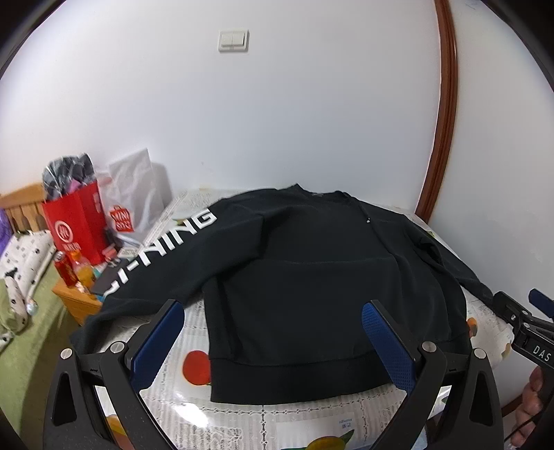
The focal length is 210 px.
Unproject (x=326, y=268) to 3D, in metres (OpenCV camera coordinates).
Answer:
(0.098, 0.054, 0.384)

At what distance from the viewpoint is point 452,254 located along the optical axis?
1.679 ft

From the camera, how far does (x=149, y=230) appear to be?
0.615 meters

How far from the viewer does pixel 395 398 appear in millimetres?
185

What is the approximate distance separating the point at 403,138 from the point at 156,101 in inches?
33.81

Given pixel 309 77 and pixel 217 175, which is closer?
pixel 309 77

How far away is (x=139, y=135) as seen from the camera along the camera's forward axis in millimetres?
558

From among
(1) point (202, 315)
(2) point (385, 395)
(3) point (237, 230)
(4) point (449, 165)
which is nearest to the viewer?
(2) point (385, 395)

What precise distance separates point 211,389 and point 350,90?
78.8 cm

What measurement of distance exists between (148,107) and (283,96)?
43.7 cm

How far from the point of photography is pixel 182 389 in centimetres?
19.0

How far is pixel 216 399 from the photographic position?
0.581 feet

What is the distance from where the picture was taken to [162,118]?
1.777 ft

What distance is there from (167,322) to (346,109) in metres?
0.714

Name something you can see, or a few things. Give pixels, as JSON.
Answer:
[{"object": "red bag", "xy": [74, 225]}, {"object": "light switch", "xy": [233, 40]}]

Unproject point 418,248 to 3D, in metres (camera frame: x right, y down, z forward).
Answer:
(0.393, 0.025, 0.484)

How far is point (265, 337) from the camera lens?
26.2 cm

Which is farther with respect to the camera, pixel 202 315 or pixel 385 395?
pixel 202 315
